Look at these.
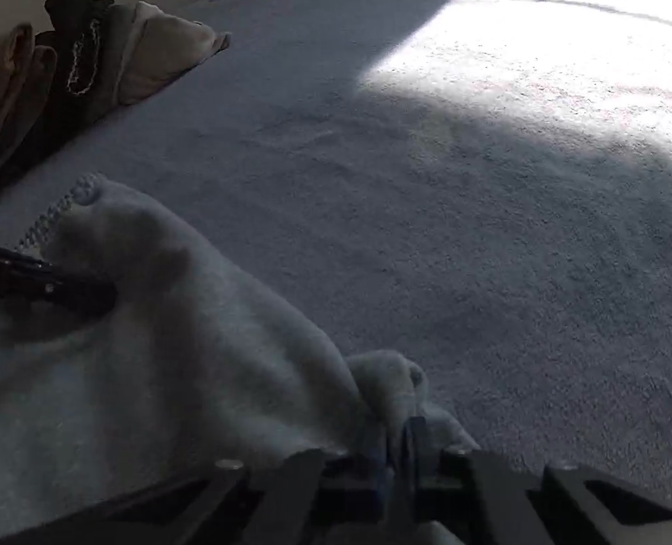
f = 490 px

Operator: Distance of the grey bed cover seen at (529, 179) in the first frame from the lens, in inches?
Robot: 11.2 inches
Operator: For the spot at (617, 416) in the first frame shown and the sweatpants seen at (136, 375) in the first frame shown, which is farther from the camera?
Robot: The sweatpants seen at (136, 375) in the first frame shown
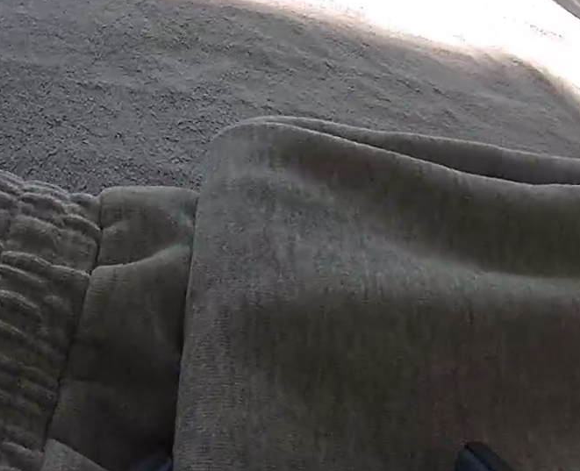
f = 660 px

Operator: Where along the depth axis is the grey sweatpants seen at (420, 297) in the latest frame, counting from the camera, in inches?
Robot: 5.9 inches
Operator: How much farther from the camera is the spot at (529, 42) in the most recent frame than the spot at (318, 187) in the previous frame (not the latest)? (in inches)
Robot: 7.0 inches
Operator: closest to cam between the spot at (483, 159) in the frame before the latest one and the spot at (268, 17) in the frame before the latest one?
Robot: The spot at (483, 159) in the frame before the latest one
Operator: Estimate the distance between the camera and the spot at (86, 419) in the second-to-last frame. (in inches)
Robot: 8.2 inches
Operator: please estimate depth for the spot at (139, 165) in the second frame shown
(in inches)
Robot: 9.8 inches
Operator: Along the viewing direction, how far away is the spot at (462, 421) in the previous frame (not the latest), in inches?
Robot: 7.2 inches
